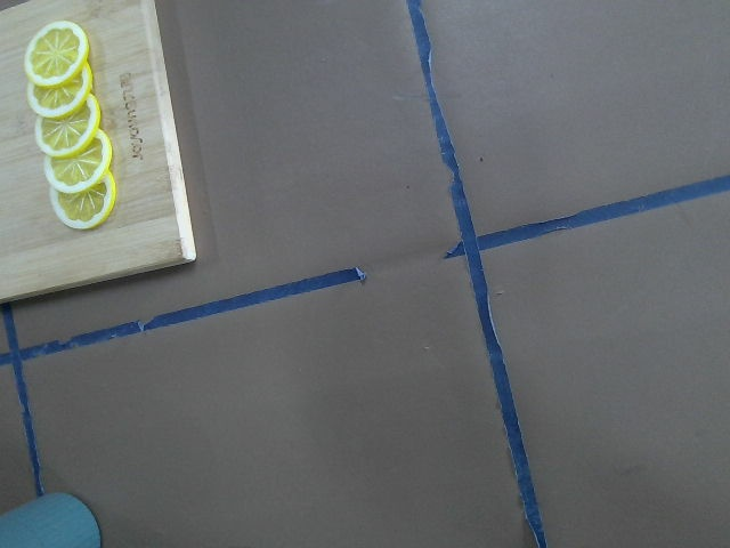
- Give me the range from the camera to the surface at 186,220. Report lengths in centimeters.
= 41.2
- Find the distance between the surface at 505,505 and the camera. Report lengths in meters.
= 0.367
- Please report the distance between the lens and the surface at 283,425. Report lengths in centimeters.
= 40.3
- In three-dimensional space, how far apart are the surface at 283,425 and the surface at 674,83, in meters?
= 0.365
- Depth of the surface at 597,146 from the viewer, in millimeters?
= 358
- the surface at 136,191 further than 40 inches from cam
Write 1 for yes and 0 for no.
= 0
